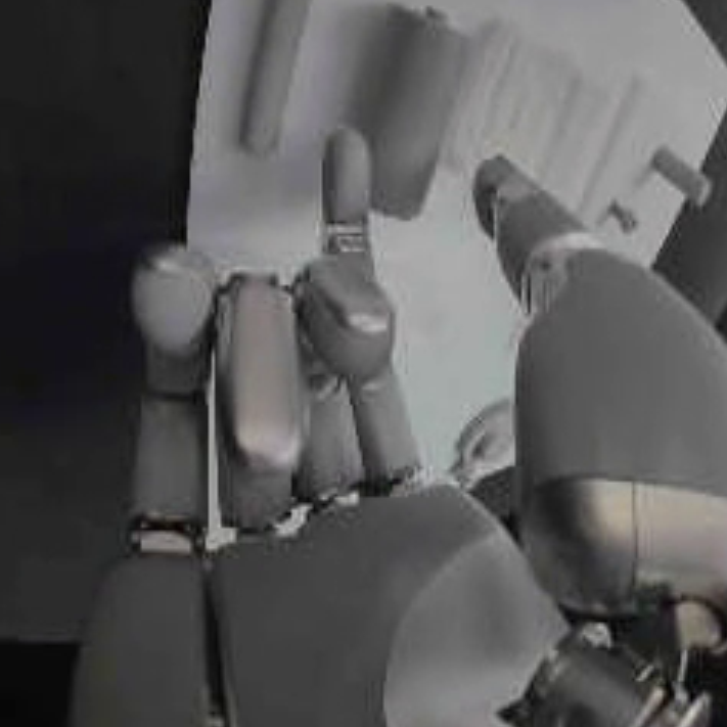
- What is the distance between the camera and pixel <495, 406>?
(1) 333 mm
(2) 667 mm
- 1
- Tell me the distance from the viewpoint to pixel <559, 78>.
(1) 114 mm
(2) 169 mm
- 2
- closest to cam between pixel <130, 96> and pixel <449, 197>?
(1) pixel <130, 96>
(2) pixel <449, 197>
- 1
